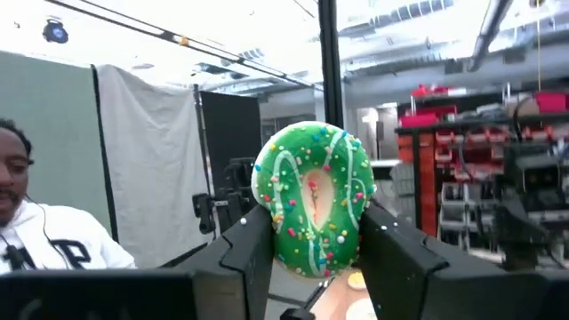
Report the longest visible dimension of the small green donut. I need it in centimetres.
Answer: 4.8 cm end to end.
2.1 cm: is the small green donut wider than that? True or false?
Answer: true
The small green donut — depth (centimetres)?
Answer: The depth is 8.9 cm.
